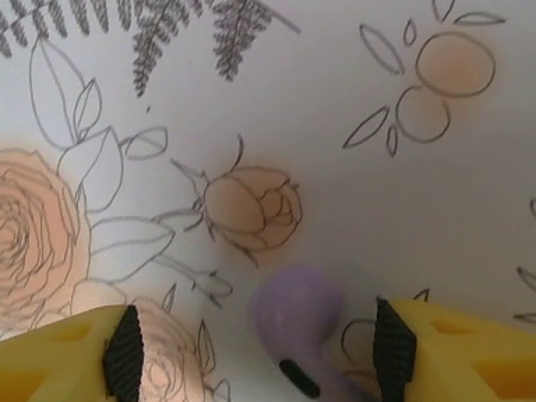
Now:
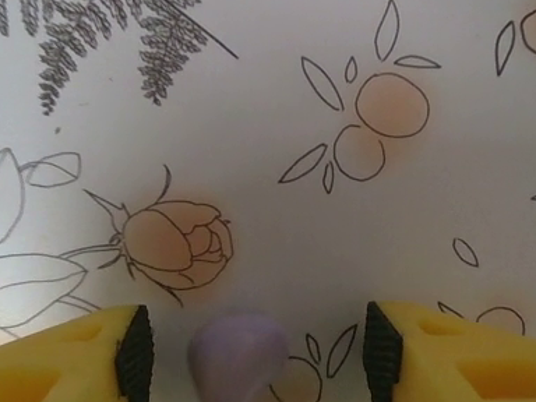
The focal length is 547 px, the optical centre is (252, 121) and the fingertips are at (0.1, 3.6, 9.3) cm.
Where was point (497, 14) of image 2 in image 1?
out of view
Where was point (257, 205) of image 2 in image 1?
[323, 170]
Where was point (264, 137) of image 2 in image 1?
[327, 104]
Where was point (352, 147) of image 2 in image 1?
[414, 109]
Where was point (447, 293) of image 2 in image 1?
[527, 258]
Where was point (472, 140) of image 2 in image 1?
out of view
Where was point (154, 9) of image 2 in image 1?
out of view
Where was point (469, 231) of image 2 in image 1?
out of view
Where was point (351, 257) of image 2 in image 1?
[418, 220]
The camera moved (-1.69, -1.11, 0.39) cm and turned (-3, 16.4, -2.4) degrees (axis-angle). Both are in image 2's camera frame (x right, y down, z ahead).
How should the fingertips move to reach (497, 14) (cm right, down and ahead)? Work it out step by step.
Same point in image 1: out of view, so can't triangulate
Estimated depth ≈ 9.4 cm
Right of the camera = (x − centre x) × depth ÷ focal length = (497 − 252) × 9.4 ÷ 547 = 4.2 cm
Down from the camera = (y − centre y) × depth ÷ focal length = (14 − 121) × 9.4 ÷ 547 = -1.8 cm
Offset = (right, down, depth) − fingertips = (4.2, -1.8, 9.4) − (0.1, 3.6, 9.3) = (4.1, -5.4, 0.1) cm
Is that point where the fingertips would close? no
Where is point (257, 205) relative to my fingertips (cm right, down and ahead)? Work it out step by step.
Same point in image 1: (323, 170)
Lens distortion: small
Without the rotation = (323, 170) rotated by (3, -16.4, 2.4) degrees = (164, 141)
Shift in x = 164 − 257 = -93 px
Pixels from centre = 164 − 252 = -88 px
Depth = (focal length × move right − pixels from centre × move ahead) ÷ shift = (547 × (-1.69) − (-88) × 0.39) ÷ (-93) = (-924.43 − (-34.32)) ÷ (-93) = -890.11 ÷ (-93) = 9.6 cm
Right of the camera = (x − centre x) × depth ÷ focal length = (257 − 252) × 9.6 ÷ 547 = 0.1 cm
Down from the camera = (y − centre y) × depth ÷ focal length = (205 − 121) × 9.6 ÷ 547 = 1.5 cm
Offset = (right, down, depth) − fingertips = (0.1, 1.5, 9.6) − (0.1, 3.6, 9.3) = (0.0, -2.1, 0.3) cm
Is that point where the fingertips would close? maybe
